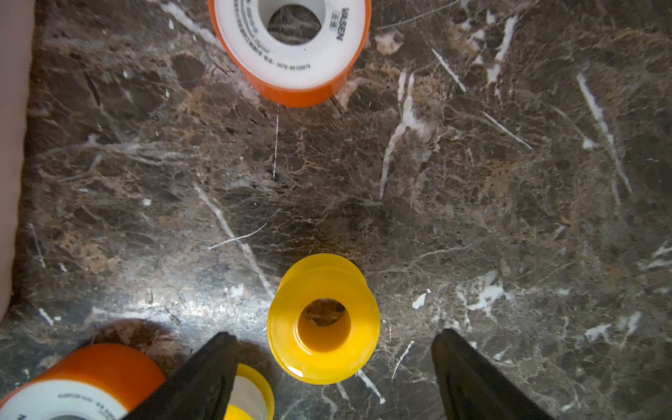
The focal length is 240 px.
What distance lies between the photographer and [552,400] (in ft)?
0.557

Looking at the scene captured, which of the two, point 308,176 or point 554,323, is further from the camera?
point 554,323

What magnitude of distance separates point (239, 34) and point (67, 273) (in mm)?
151

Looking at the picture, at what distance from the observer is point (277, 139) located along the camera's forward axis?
0.134m

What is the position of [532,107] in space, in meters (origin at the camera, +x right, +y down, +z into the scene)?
(0.125, -0.059, 0.148)

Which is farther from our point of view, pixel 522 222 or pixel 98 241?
pixel 522 222

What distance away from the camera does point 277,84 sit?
0.109 meters

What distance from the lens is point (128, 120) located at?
0.412ft

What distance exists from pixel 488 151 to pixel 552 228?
68 millimetres

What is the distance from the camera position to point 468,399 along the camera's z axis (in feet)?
0.245

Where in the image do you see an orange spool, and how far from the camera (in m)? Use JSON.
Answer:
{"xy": [291, 47], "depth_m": 0.109}

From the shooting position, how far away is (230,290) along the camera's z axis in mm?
140

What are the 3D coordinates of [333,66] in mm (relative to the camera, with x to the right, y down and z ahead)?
(0, -62, 111)

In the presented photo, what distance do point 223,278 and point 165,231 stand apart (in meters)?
0.040

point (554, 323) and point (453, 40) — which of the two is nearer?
point (453, 40)

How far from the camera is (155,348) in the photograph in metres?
0.138

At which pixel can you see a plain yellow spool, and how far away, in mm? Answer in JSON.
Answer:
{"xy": [323, 319], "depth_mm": 147}

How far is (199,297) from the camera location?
138 mm

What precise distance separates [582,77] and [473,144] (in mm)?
82
